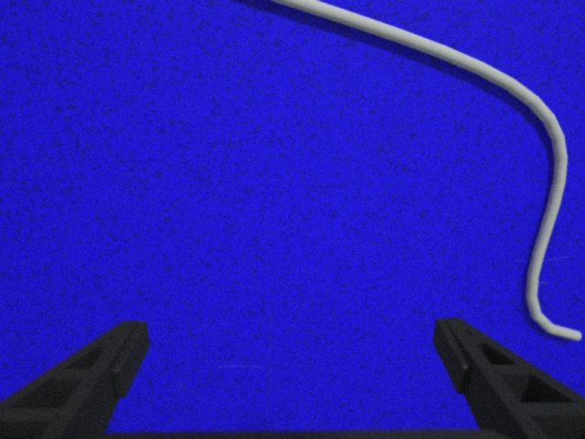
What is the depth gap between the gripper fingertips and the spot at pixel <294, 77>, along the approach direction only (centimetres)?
11.7 cm forward.

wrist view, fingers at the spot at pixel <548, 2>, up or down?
Needs to go up.

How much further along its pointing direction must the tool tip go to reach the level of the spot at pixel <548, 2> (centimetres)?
That'd be 12.7 cm.

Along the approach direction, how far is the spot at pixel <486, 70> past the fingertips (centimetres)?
That'd be 11.9 cm.

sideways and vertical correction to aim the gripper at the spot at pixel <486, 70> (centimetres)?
Just 9.2 cm to the right and 6.4 cm up.

